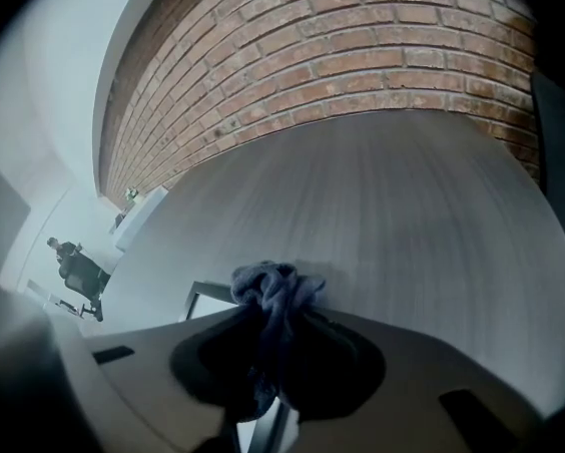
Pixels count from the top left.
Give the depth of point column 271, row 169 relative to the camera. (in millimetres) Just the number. 321
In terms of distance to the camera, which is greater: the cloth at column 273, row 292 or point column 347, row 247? point column 347, row 247
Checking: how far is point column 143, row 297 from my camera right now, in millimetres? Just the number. 230
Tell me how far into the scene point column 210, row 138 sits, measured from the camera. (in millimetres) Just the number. 584
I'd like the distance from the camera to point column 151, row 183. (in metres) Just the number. 1.058
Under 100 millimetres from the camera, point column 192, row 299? No.
